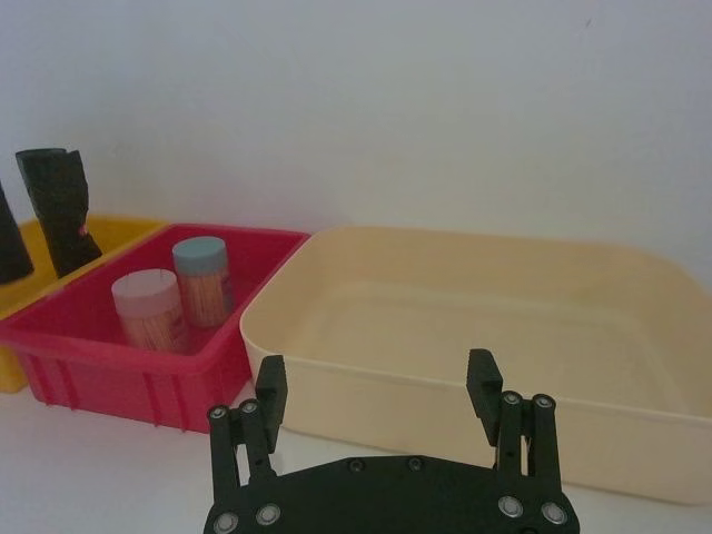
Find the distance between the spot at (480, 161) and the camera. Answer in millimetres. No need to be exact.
438 mm
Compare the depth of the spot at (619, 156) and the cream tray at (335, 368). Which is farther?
the spot at (619, 156)
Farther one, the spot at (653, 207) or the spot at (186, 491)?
the spot at (653, 207)
